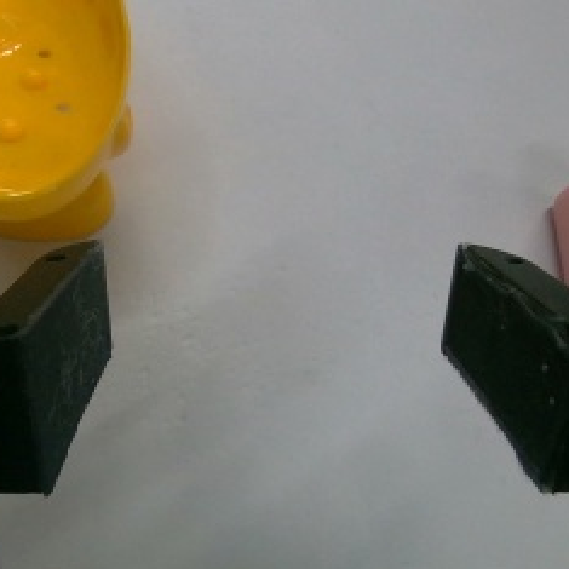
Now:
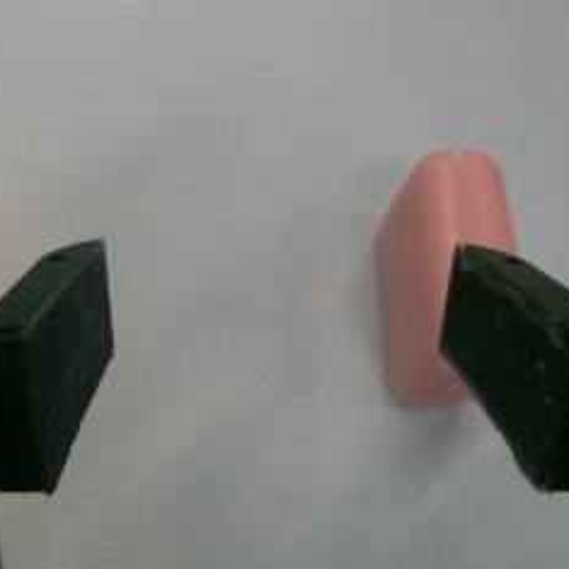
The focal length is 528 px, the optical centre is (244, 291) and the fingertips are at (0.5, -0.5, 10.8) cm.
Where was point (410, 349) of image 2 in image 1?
out of view
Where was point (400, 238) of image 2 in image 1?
out of view
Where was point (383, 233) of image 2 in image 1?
[565, 204]
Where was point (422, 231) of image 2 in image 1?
out of view
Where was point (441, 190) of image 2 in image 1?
out of view
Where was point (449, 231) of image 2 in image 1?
out of view
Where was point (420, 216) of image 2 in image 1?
out of view
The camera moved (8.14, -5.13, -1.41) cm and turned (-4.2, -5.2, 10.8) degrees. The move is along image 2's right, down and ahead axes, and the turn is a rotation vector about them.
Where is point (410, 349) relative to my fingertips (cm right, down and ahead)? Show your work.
Same point in image 1: out of view, so can't triangulate
Estimated depth ≈ 17.0 cm
Right of the camera = (x - centre x) · depth / focal length = (410 - 244) · 17.0 / 528 = 5.3 cm
Down from the camera = (y - centre y) · depth / focal length = (349 - 291) · 17.0 / 528 = 1.9 cm
Offset = (right, down, depth) - fingertips = (5.3, 1.9, 17.0) - (0.5, -0.5, 10.8) = (4.8, 2.4, 6.2) cm
Would closing now pinch that exact spot? no
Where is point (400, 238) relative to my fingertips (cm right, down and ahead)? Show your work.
Same point in image 1: out of view, so can't triangulate
Estimated depth ≈ 18.6 cm
Right of the camera = (x - centre x) · depth / focal length = (400 - 244) · 18.6 / 528 = 5.5 cm
Down from the camera = (y - centre y) · depth / focal length = (238 - 291) · 18.6 / 528 = -1.9 cm
Offset = (right, down, depth) - fingertips = (5.5, -1.9, 18.6) - (0.5, -0.5, 10.8) = (5.0, -1.4, 7.8) cm
Would closing now pinch that exact spot? no
